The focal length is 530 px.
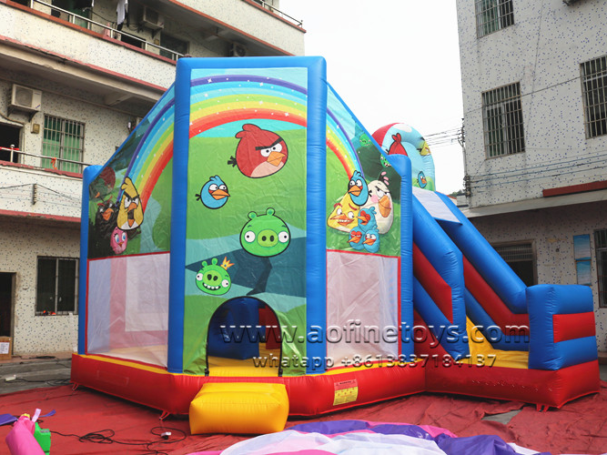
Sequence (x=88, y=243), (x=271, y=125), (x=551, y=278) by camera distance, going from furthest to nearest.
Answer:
(x=551, y=278) > (x=88, y=243) > (x=271, y=125)

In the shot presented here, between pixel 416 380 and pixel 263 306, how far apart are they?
325 centimetres

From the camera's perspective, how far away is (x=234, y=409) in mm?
4751

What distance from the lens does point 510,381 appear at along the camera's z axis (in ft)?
19.5

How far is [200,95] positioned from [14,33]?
6433 millimetres

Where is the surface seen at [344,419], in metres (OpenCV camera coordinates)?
(0.39, 1.84, 5.09)

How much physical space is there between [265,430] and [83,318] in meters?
3.79

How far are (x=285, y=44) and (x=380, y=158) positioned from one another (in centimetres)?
1016

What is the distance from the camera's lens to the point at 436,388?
642cm

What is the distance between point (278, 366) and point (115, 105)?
921 centimetres

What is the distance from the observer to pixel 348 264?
5.95 meters

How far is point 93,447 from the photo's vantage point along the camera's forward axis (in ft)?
14.8

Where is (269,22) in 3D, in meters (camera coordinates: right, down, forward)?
(-0.96, -5.88, 15.22)

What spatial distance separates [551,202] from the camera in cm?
981

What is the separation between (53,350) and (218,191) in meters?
7.83

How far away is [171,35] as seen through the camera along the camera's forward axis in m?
13.9

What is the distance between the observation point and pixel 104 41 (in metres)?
11.4

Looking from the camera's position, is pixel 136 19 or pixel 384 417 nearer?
pixel 384 417

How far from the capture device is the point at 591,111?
9784 mm

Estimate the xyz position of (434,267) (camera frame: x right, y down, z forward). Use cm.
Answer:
(160, 48, 649)

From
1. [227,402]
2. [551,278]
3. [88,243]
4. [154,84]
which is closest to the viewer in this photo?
[227,402]

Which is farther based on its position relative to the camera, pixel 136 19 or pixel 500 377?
pixel 136 19
